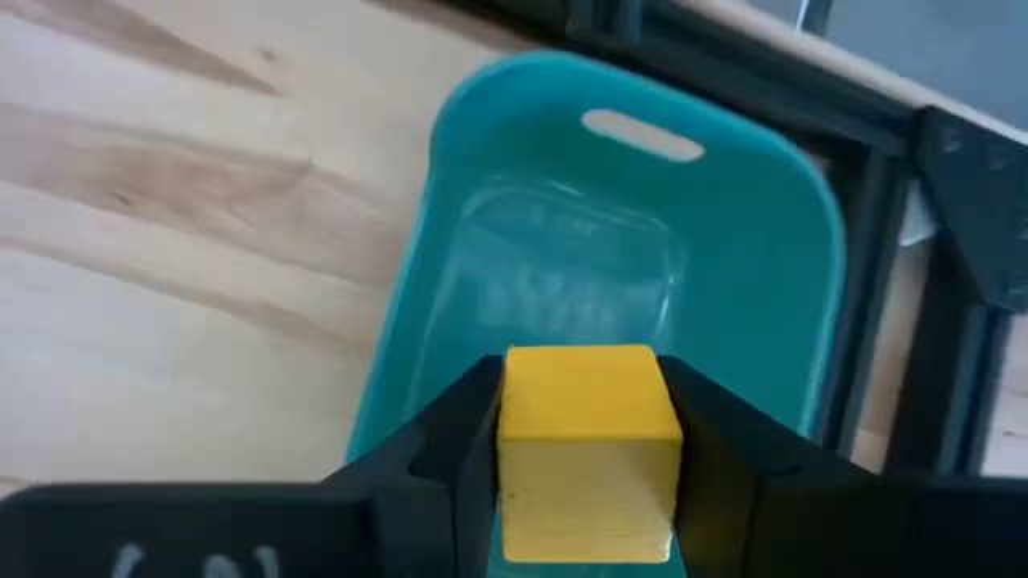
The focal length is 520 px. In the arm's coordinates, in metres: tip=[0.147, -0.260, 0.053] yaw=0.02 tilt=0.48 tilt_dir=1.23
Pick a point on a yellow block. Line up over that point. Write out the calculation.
Yellow block: pixel (587, 421)
Spot straight below the gripper: (572, 382)
Offset right in the image ~ -0.004 m
Offset up in the image ~ -0.004 m
Image right, in the arm's axes = (cos(yaw), sin(yaw)) = (cos(0.02), sin(0.02)) = (1.000, 0.020)
Image up, in the arm's axes = (-sin(yaw), cos(yaw)) = (-0.020, 1.000)
Move = offset right * image right + offset up * image up = -0.004 * (1.000, 0.020) + (-0.004) * (-0.020, 1.000) = (-0.004, -0.004) m
Target = tip + move = (0.147, -0.260) + (-0.004, -0.004) = (0.143, -0.264) m
Length of the move = sqrt((-0.004)**2 + (-0.004)**2) = 0.006 m
Lined up to begin with (within 0.02 m)? 0.006 < 0.02, so yes
